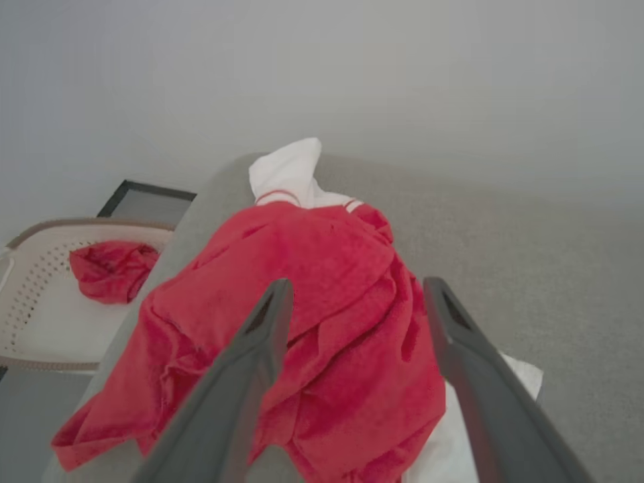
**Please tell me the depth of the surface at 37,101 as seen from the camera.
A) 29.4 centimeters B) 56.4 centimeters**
B

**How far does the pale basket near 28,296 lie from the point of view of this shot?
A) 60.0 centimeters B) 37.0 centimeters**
A

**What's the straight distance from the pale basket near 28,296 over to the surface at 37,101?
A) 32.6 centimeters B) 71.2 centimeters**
A

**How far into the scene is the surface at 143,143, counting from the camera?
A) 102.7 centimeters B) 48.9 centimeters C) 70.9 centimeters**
C

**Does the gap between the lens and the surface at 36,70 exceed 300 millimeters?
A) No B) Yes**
B

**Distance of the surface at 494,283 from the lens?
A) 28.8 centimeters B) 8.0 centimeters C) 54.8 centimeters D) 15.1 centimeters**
A

